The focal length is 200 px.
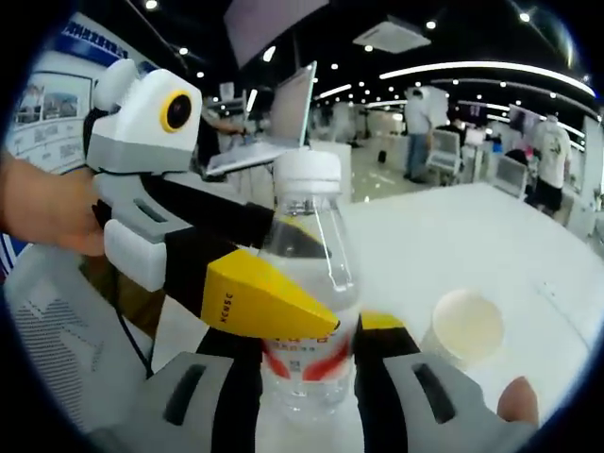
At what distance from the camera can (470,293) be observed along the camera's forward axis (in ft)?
0.400

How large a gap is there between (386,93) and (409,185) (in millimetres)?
3073

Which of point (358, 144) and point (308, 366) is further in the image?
point (358, 144)

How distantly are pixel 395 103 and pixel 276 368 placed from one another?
231.39 inches

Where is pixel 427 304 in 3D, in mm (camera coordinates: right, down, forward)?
(157, 105, 208)

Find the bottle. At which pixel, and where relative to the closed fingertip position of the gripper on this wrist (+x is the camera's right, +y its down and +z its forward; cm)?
[308, 283], offset (-1.0, -3.1, -5.1)

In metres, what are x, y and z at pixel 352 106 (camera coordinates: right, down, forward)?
(1.283, -3.211, 4.759)

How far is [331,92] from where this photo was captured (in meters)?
4.653

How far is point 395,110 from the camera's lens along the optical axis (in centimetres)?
437.6

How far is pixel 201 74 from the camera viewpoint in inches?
118.56

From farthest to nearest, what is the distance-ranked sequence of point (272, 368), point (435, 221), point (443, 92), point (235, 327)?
point (443, 92)
point (435, 221)
point (272, 368)
point (235, 327)

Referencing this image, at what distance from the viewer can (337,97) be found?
15.427 feet

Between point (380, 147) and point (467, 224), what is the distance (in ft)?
16.239

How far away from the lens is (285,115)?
0.572m

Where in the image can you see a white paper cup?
(465, 326)

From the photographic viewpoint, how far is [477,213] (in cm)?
41.9

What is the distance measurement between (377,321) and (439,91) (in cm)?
585.1

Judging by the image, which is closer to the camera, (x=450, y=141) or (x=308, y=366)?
(x=308, y=366)

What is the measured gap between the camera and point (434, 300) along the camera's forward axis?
21.0cm
